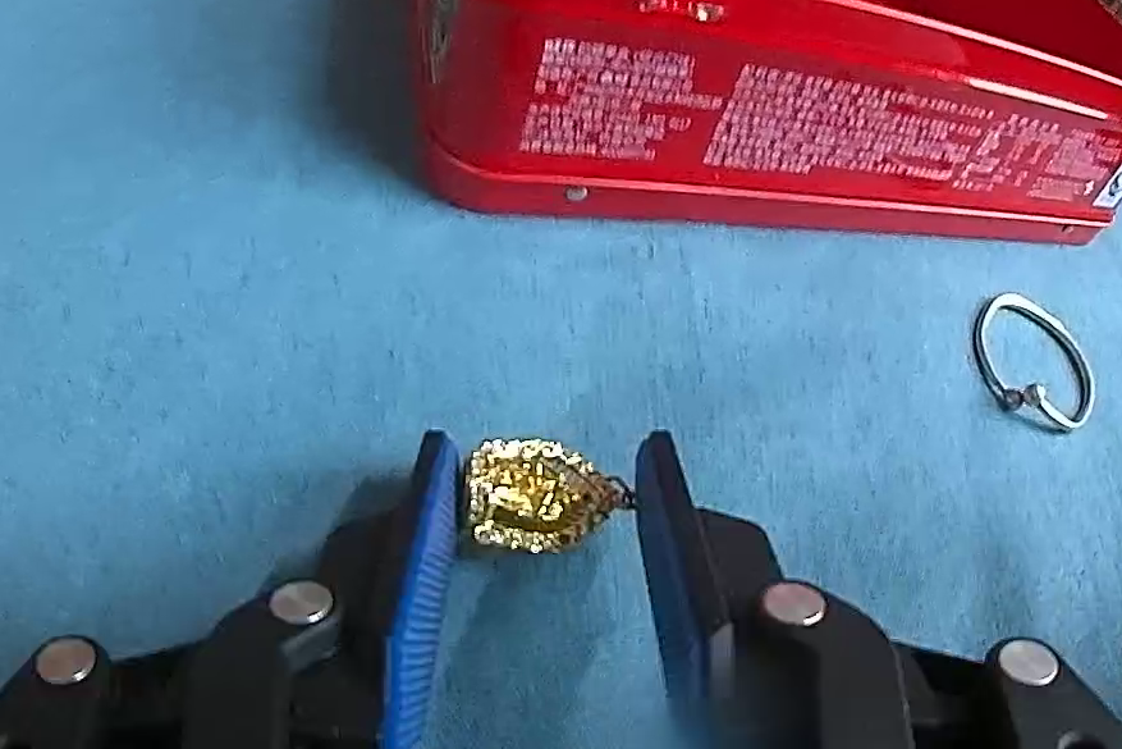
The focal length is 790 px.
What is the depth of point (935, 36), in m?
0.159
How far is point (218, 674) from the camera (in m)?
0.062
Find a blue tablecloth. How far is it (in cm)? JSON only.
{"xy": [32, 261], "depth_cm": 14.1}
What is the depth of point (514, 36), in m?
0.148
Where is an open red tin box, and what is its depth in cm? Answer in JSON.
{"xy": [774, 44], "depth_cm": 15.6}
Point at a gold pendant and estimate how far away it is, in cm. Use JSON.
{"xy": [531, 498], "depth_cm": 12.0}
